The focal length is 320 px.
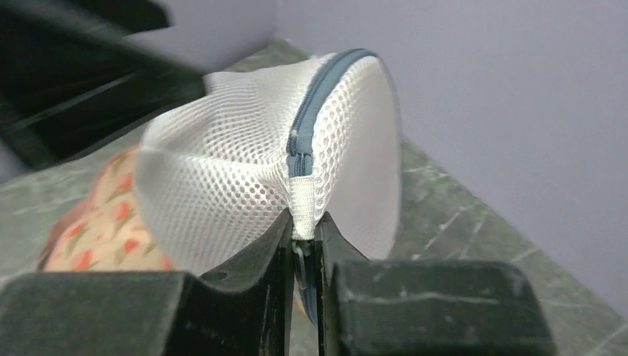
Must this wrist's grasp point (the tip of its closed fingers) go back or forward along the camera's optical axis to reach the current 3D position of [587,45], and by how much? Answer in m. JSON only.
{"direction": "forward", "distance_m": 0.181}

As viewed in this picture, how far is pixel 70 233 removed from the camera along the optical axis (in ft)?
1.368

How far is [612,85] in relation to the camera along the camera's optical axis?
33.3 cm

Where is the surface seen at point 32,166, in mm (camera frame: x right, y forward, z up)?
(-114, 127, 4)

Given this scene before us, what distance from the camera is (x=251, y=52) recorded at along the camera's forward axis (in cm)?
70.2

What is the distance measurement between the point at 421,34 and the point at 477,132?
168 mm

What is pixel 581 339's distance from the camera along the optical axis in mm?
446

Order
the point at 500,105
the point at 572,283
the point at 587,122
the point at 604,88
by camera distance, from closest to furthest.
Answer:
1. the point at 604,88
2. the point at 587,122
3. the point at 500,105
4. the point at 572,283

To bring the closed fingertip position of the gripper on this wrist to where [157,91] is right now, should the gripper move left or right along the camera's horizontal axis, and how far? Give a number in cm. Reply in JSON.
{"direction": "left", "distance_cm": 7.0}

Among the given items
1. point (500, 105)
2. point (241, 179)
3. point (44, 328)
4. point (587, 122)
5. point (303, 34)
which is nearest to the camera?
point (44, 328)

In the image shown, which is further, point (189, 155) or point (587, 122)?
point (587, 122)

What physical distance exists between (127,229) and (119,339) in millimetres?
473

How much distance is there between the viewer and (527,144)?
17.16 inches

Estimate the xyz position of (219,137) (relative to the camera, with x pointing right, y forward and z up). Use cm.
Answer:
(-5.0, 16.0, 1.9)

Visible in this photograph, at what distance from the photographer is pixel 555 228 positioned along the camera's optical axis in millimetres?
470

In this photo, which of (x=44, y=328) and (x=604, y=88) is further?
(x=604, y=88)

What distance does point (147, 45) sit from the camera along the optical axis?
523mm

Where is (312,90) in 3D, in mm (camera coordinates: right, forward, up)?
(-3, 140, 37)

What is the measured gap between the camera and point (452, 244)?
499 mm

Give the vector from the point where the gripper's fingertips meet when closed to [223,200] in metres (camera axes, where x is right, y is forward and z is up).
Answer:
(-0.039, 0.001, 0.007)

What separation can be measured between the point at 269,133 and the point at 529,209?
48.9 cm

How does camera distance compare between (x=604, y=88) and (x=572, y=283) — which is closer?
(x=604, y=88)

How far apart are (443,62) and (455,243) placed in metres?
0.273

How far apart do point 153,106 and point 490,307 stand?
16.2 cm

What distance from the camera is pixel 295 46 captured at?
691 mm

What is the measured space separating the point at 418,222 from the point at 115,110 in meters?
0.457

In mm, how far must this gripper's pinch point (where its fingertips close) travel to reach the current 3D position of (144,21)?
171
